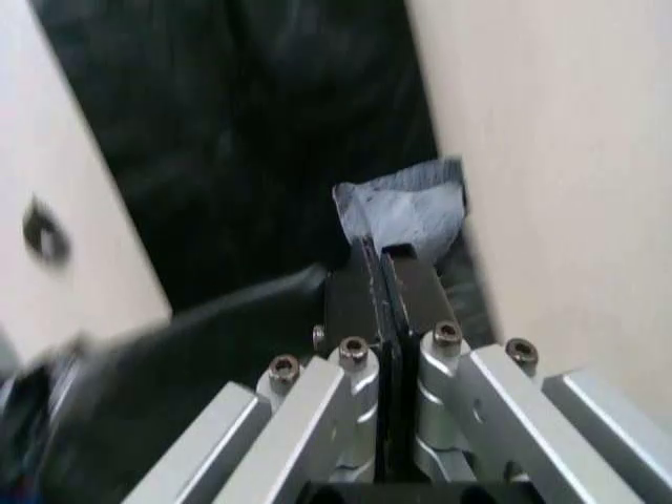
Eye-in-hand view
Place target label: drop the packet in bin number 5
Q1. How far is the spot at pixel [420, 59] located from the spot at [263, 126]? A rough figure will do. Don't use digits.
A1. Sixteen centimetres.

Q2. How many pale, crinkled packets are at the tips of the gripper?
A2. One

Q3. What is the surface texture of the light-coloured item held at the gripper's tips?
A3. Wrinkled

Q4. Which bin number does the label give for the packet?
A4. Bin number 5

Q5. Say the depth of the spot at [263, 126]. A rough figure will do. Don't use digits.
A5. Thirty-five centimetres.

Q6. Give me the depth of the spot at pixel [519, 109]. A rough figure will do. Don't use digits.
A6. Thirty-four centimetres.

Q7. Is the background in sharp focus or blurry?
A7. Blurry

